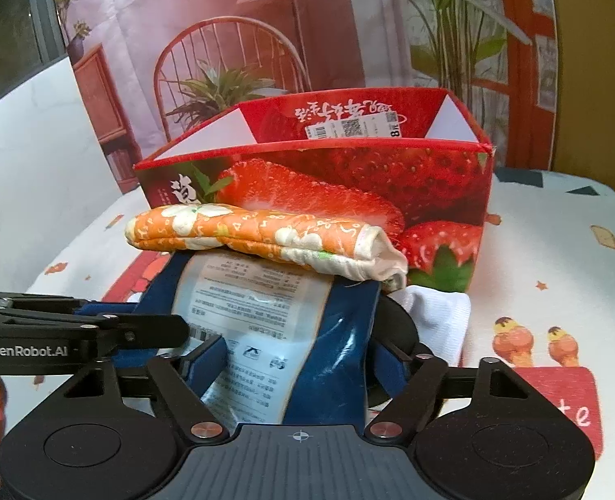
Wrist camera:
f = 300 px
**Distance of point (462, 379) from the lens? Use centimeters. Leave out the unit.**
7.7

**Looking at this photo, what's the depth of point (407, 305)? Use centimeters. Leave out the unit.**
19.9

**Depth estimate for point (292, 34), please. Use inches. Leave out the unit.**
19.7

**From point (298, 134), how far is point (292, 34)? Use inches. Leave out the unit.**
10.6

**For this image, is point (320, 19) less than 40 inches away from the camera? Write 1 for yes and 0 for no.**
1

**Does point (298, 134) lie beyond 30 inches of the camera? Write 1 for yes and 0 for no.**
0

